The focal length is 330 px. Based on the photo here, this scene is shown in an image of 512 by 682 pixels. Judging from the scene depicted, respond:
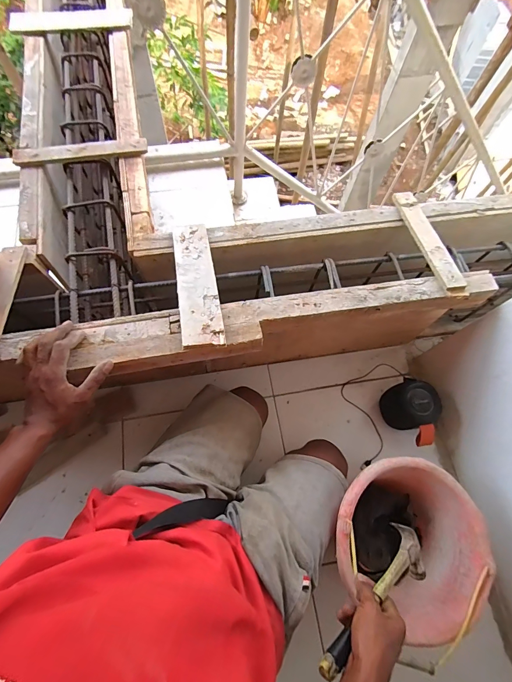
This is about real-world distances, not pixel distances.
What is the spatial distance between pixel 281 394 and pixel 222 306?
0.38 m

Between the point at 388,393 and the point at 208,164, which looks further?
the point at 208,164

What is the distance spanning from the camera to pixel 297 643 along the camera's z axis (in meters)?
0.68

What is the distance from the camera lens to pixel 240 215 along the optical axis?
1.52 metres

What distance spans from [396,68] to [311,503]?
107.29 inches

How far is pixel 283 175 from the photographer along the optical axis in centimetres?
153.6

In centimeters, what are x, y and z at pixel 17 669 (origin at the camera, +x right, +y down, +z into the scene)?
(-13.3, 18.4, 17.6)

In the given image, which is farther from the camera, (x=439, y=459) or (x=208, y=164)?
(x=208, y=164)

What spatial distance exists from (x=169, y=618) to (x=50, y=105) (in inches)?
43.70

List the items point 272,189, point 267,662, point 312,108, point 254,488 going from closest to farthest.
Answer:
1. point 267,662
2. point 254,488
3. point 272,189
4. point 312,108

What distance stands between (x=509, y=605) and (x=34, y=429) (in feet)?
3.33

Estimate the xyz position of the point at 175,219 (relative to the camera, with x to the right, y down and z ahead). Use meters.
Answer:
(-0.313, -0.464, 1.247)

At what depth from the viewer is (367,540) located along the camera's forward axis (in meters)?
0.71

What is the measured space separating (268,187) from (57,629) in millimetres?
1664

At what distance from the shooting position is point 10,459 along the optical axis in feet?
1.39

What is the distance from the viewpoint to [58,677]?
0.18 meters

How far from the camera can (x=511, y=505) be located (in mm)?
677

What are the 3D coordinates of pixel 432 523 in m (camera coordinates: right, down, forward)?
(0.379, 0.395, 0.706)

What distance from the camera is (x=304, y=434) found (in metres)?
0.85

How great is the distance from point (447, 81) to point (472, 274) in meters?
1.03

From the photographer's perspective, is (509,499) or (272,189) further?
(272,189)

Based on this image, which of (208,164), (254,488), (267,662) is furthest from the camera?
(208,164)

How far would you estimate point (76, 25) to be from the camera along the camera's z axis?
911 mm
